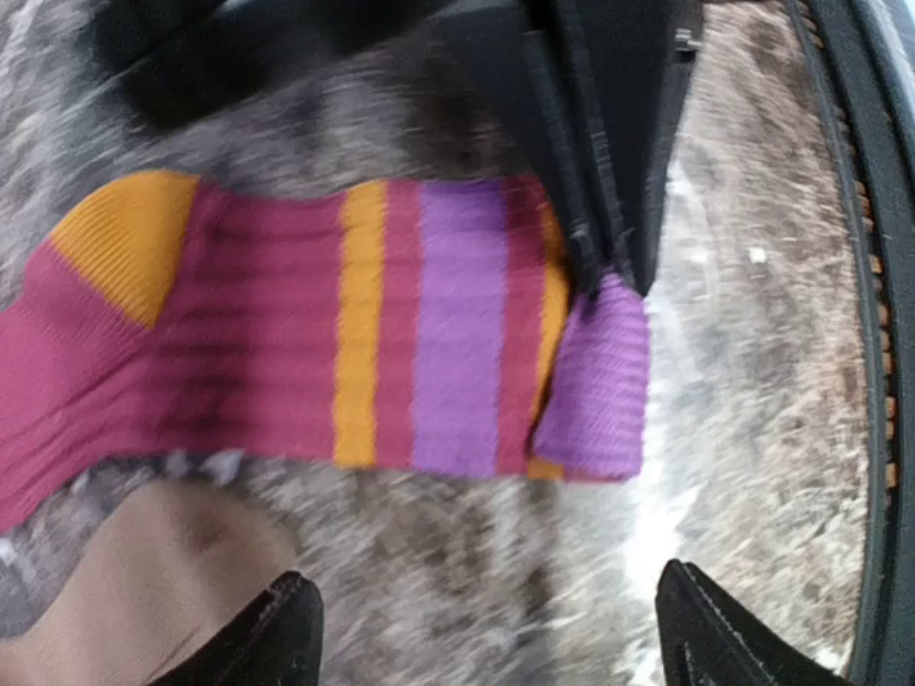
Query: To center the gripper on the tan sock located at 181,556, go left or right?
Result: left
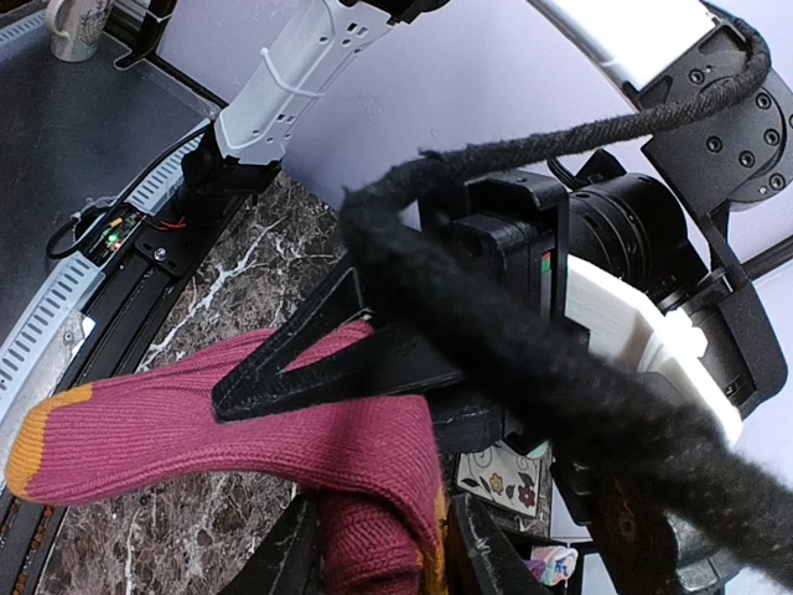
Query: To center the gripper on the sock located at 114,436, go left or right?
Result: left
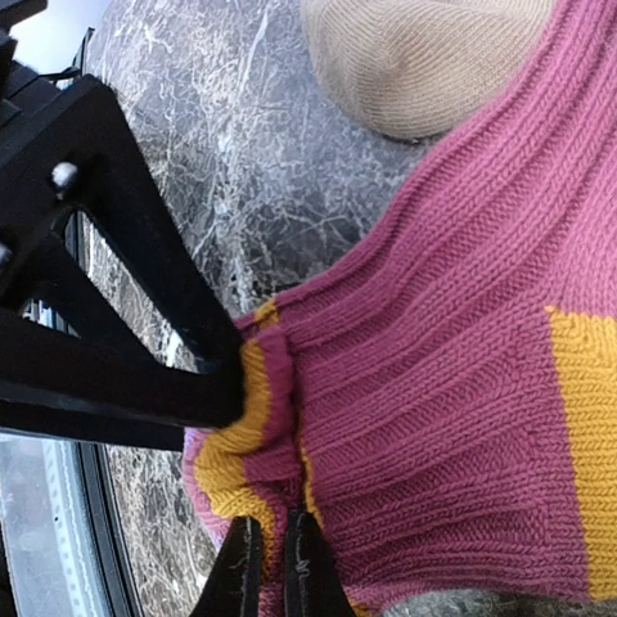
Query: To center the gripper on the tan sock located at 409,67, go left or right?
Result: right
